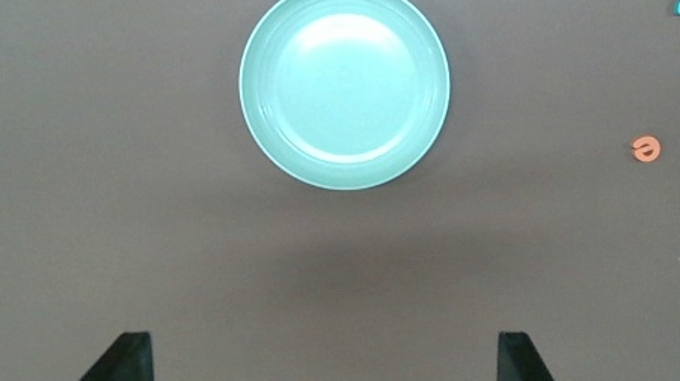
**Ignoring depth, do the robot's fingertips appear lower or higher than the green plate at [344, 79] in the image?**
lower

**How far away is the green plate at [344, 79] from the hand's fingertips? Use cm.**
41.5

